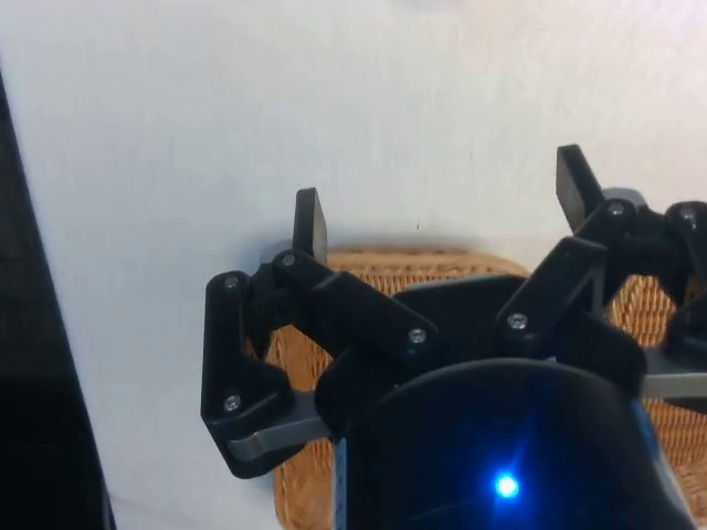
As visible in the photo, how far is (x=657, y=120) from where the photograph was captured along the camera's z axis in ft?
1.605

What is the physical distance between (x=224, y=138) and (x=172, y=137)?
0.121 ft

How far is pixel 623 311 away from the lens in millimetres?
506

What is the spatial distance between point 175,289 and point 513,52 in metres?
0.316

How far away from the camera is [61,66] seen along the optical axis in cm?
45.8

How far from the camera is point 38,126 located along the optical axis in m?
0.479

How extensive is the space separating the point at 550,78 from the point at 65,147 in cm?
34.7

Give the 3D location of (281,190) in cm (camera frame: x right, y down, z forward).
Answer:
(-5.7, -6.6, 50.8)

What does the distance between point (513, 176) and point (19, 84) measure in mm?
356

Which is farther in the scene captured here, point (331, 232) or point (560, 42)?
point (331, 232)

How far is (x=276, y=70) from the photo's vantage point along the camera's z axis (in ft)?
1.516

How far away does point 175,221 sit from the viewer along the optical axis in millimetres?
519

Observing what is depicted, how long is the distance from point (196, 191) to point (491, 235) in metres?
0.231

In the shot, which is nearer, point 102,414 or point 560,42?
point 560,42

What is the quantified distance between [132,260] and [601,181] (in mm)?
370

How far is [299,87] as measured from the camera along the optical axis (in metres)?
0.469

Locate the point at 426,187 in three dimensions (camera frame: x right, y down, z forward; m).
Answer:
(0.054, -0.068, 0.510)

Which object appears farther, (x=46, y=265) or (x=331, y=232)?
(x=46, y=265)

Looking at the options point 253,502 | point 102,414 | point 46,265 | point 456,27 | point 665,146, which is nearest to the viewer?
point 456,27

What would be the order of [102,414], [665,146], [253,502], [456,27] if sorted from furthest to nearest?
[253,502] → [102,414] → [665,146] → [456,27]

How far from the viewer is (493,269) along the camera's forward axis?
476 mm

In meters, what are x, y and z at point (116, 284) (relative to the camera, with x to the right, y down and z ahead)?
(-0.194, 0.006, 0.547)

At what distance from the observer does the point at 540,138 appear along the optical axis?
0.493 m
